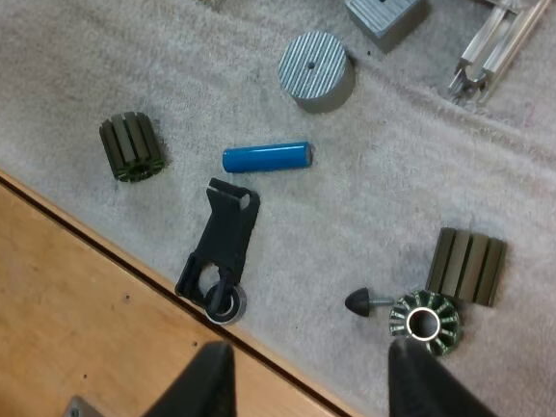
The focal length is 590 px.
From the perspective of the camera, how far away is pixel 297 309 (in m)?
0.41

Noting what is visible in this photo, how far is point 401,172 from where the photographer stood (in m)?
0.40

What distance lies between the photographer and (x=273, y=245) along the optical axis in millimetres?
423

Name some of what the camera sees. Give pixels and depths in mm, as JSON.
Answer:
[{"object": "loose blue cylinder", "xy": [265, 158], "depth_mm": 422}, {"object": "black bracket", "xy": [223, 248], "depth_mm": 422}]

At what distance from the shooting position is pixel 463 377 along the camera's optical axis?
363 millimetres

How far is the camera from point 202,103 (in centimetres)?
46.5

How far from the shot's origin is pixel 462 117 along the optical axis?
1.287ft

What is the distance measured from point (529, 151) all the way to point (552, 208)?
39mm

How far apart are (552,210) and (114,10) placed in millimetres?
385

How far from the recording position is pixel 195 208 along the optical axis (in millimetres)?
451

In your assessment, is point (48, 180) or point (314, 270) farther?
point (48, 180)

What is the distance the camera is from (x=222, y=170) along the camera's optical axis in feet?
1.47

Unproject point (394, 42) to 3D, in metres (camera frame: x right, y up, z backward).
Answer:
(0.081, 0.116, -0.413)

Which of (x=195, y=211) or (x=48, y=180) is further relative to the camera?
(x=48, y=180)

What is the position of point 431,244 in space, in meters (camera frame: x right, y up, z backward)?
(0.100, -0.023, -0.385)

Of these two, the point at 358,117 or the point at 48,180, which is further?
the point at 48,180

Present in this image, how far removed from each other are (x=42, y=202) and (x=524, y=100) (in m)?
0.39

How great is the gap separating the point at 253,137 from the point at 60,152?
17.8 centimetres
